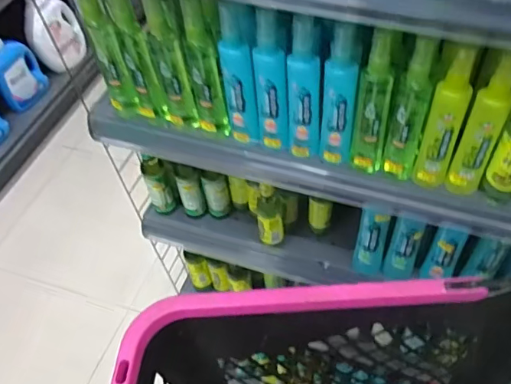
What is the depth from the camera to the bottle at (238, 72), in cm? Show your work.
Edges: (234, 2), (241, 141)
Real size across the line of sight ≈ 15.6 cm
Size in the image = √((241 − 234)² + (141 − 2)²) = 139 px
Focal length ≈ 480 px
Depth = focal length × real size ÷ size in the image = 480 × 15.6 ÷ 139 = 53.9 cm
